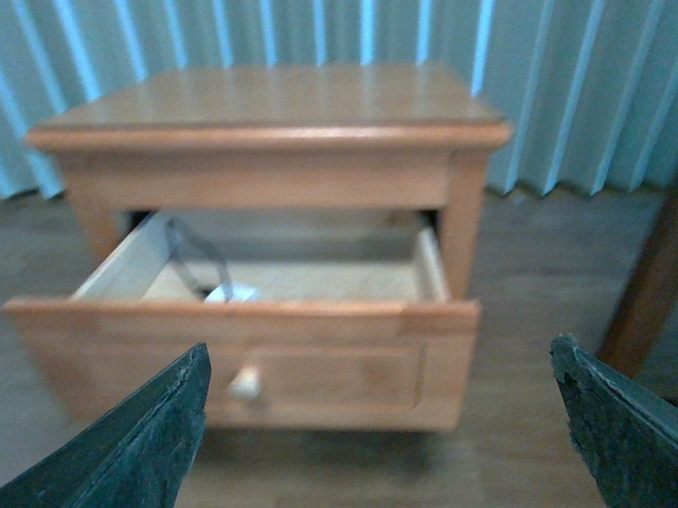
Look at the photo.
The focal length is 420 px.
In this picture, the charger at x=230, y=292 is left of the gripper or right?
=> left
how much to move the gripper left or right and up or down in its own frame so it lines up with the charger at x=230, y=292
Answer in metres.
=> left: 0.135 m, down: 0.206 m
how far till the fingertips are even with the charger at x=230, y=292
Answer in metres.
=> approx. 0.323 m
